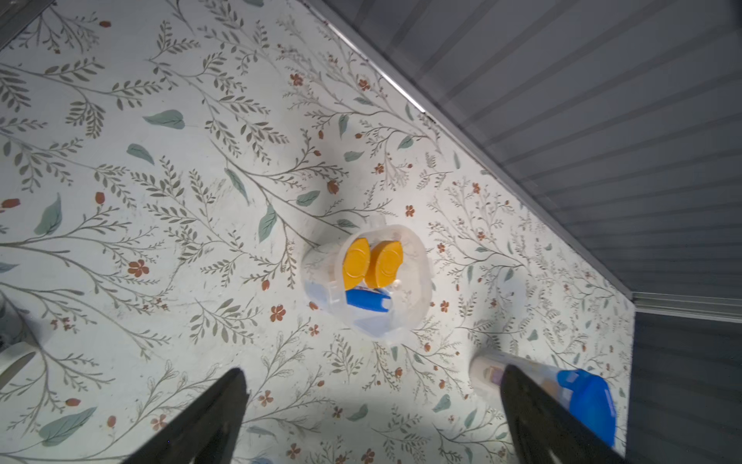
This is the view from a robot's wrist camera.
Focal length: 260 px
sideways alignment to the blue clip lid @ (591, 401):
Right by 23.7cm.
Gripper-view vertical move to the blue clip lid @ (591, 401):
Down.
